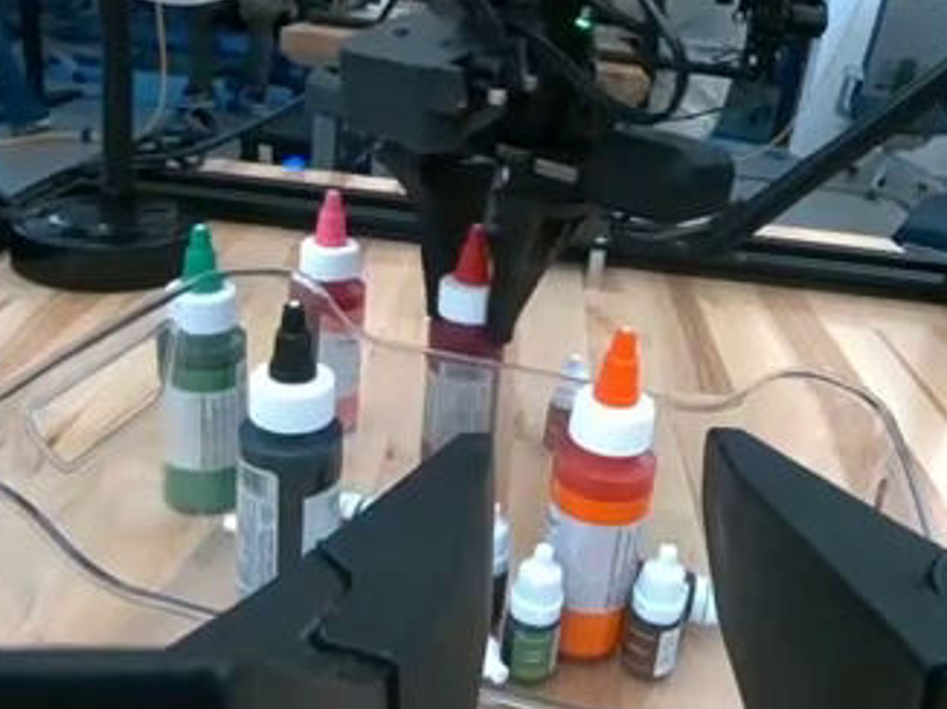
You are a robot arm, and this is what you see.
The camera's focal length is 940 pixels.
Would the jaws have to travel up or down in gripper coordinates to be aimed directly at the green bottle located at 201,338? Down.
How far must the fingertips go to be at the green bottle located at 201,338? ~29.0 cm.
